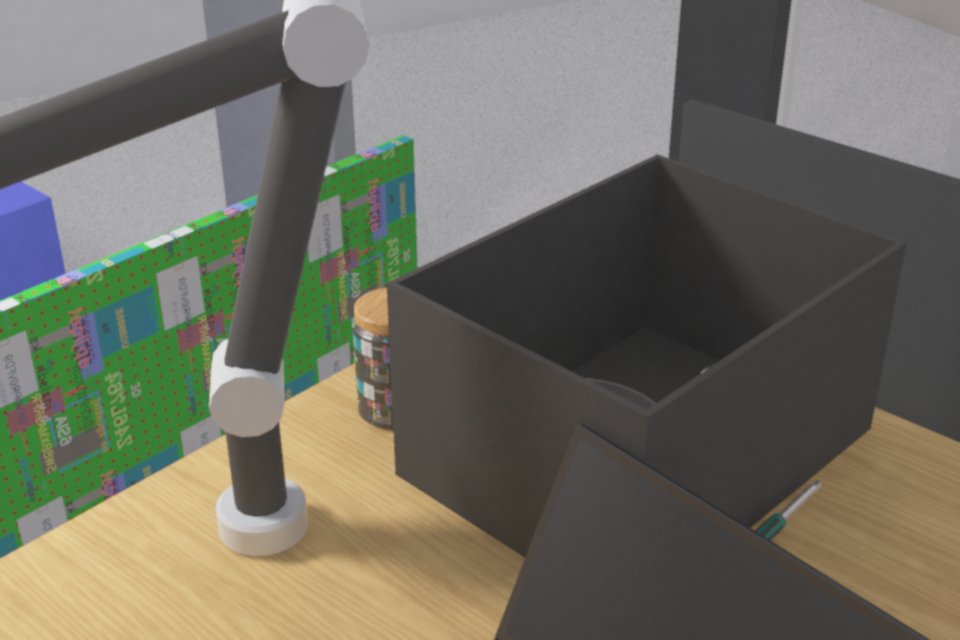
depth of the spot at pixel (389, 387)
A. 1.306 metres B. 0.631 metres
A.

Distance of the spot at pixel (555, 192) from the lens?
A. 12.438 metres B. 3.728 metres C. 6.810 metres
B.

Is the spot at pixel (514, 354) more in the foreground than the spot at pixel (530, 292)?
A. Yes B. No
A.

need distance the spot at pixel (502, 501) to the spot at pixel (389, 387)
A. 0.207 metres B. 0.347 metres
A.

